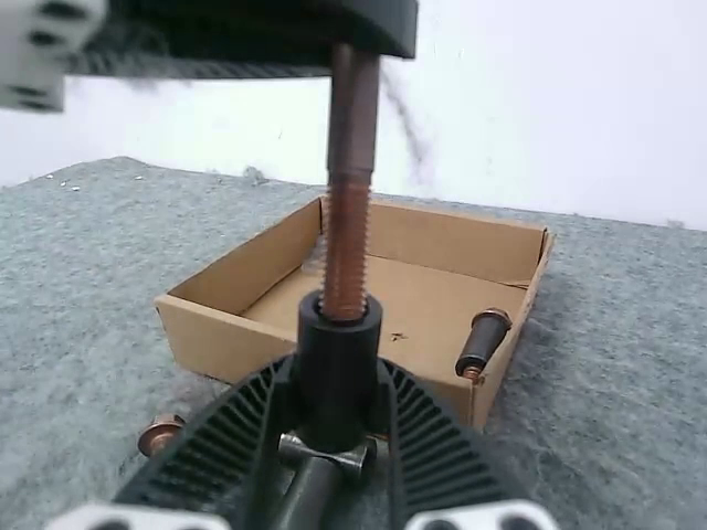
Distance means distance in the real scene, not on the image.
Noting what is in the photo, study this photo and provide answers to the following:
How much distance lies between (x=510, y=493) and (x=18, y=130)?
0.85 m

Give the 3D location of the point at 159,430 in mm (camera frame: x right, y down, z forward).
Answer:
(-79, 64, 194)

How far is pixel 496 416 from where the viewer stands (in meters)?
0.21

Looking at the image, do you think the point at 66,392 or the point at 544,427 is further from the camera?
the point at 66,392

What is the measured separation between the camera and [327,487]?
0.17 meters

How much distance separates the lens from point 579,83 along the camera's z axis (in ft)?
1.19

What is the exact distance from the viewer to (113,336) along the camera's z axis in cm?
27.6

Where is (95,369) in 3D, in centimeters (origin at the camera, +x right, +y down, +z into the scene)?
(-13.4, 5.2, 25.0)

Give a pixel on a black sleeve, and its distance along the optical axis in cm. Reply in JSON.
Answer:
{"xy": [339, 358], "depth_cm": 9.9}

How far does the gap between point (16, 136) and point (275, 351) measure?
2.393ft

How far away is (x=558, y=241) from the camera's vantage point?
35.9 centimetres

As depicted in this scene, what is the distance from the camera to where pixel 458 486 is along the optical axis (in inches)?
3.16

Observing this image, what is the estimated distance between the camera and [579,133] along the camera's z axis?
1.239 ft

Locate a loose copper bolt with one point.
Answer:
(161,434)

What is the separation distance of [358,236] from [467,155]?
353 millimetres

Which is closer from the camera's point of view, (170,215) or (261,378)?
(261,378)

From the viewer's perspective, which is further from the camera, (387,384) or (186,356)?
(186,356)

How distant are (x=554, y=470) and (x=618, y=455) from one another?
0.03 m

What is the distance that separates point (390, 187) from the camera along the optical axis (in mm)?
471
